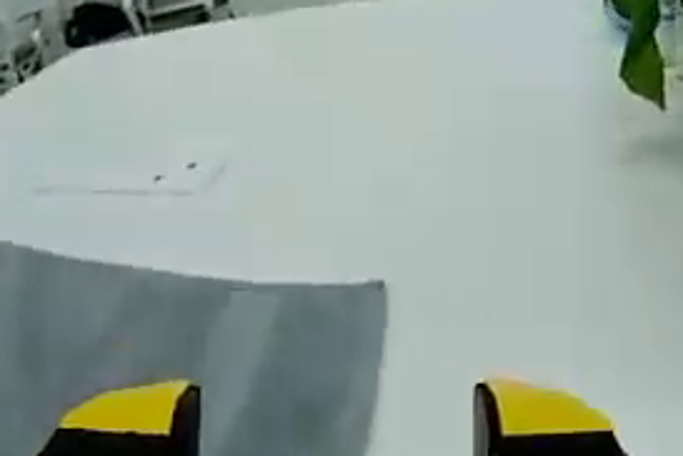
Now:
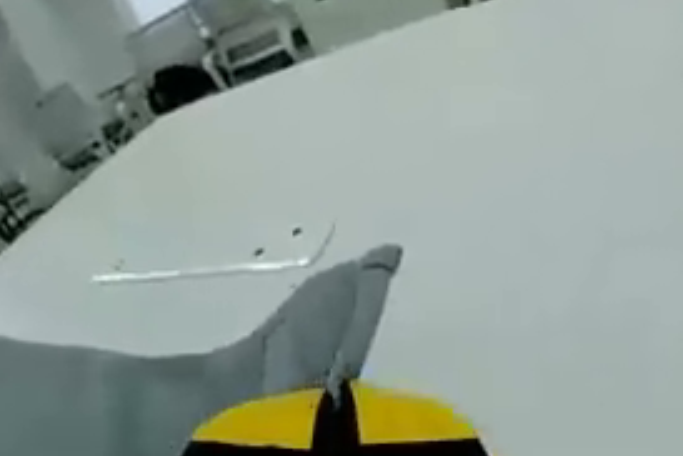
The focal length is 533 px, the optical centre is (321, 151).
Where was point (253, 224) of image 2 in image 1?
[153, 153]
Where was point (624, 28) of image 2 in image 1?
[507, 45]
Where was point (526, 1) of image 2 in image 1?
[436, 5]
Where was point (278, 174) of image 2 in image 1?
[183, 117]
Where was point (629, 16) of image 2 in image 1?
[516, 35]
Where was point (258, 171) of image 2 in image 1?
[165, 113]
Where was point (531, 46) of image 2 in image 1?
[423, 45]
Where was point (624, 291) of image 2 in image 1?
[443, 243]
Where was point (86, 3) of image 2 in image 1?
out of view
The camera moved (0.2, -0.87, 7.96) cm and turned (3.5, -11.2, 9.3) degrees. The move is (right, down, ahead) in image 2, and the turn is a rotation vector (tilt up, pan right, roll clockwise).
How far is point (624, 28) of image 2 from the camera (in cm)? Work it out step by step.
In image 1: (507, 45)
Lens distortion: too large to triangulate
Depth by eye ≈ 47.5 cm
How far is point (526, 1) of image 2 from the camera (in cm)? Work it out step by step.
In image 1: (436, 5)
Lens distortion: too large to triangulate
Depth by eye ≈ 71.2 cm
